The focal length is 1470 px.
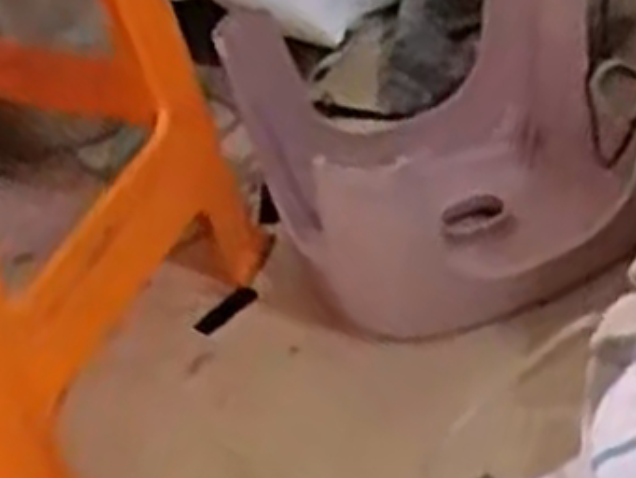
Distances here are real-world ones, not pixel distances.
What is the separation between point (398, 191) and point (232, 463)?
8.26 inches

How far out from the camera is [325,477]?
97.7cm

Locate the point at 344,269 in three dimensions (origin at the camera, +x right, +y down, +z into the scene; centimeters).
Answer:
(1.8, 2.1, 100.6)

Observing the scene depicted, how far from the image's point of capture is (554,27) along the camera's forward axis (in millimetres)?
1168

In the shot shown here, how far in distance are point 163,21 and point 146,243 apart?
0.493 ft

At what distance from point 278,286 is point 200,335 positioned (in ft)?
0.26

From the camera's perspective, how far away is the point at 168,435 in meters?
1.08

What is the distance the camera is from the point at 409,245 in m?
1.01

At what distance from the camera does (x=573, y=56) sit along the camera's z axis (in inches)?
45.82

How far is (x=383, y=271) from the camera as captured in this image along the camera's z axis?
101.4 centimetres

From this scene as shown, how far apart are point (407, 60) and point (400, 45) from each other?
15mm

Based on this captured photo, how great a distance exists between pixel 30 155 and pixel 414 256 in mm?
396

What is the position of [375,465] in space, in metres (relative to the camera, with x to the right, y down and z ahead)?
(0.038, 0.152, 0.983)

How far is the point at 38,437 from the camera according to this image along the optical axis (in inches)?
38.54

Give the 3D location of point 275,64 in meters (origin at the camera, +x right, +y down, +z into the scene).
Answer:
(-0.031, -0.131, 1.130)

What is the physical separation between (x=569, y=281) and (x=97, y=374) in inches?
13.52

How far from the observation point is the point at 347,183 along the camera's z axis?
969 mm

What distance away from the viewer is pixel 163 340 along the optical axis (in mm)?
1089
